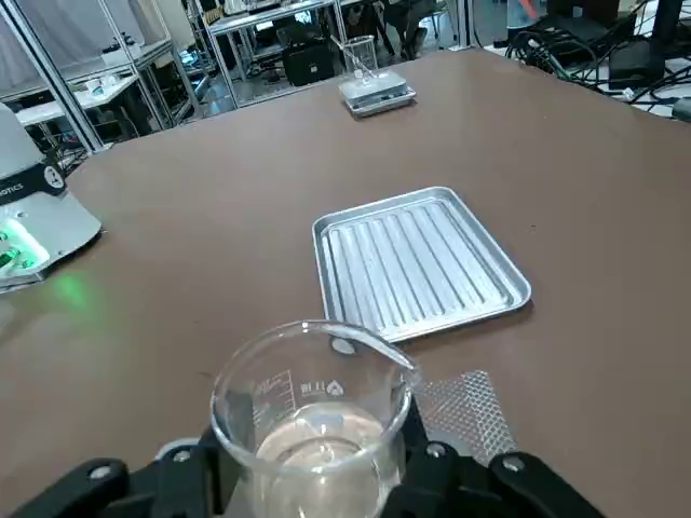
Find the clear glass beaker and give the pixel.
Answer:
(312, 399)

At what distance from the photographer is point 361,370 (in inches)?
6.13

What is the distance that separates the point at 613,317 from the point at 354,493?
332 millimetres

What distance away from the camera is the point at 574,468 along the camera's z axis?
10.81 inches

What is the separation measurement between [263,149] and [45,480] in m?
0.709

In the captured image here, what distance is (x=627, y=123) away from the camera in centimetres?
64.4

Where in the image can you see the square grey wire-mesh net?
[464,410]

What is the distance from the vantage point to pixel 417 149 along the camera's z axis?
73.5 centimetres

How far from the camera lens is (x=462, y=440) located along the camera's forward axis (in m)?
0.184

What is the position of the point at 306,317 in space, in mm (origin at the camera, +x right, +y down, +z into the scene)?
(-44, 61, 449)

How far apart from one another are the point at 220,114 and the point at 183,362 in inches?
39.33

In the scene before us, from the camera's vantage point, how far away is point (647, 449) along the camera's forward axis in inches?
10.81

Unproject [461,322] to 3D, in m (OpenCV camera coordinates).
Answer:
(0.105, 0.056, 0.382)

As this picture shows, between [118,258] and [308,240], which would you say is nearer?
[308,240]

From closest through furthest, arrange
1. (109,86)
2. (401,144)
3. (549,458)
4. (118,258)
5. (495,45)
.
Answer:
1. (549,458)
2. (118,258)
3. (401,144)
4. (495,45)
5. (109,86)

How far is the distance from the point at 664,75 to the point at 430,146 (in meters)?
0.449

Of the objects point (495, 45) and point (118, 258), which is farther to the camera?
point (495, 45)

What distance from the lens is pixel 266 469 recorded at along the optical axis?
112 mm

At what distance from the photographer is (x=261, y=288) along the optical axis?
509 mm
